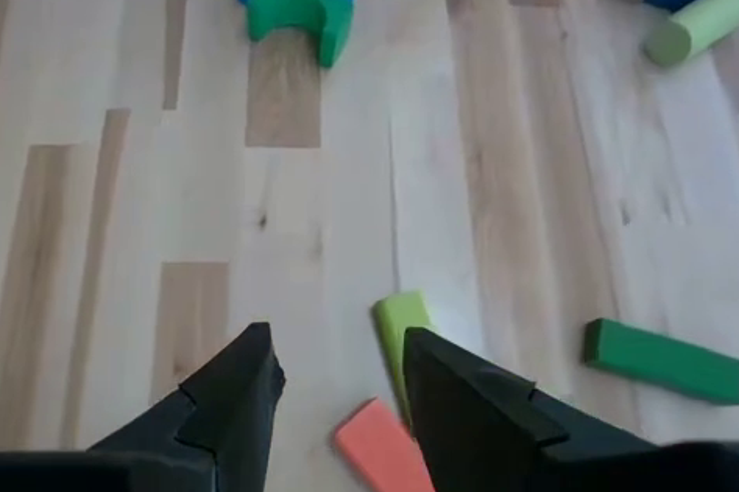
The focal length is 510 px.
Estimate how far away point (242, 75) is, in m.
0.323
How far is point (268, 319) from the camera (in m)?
0.274
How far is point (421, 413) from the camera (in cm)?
9.2
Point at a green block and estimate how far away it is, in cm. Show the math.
Location: (625, 351)
Edge pixels: (658, 384), (672, 340)
Span in pixels = √((672 − 658)² + (384 − 340)²) = 46 px
Actual span ≈ 2.4 cm
Distance = focal length × actual span ÷ span in pixels = 510 × 2.4 ÷ 46 = 26.6 cm
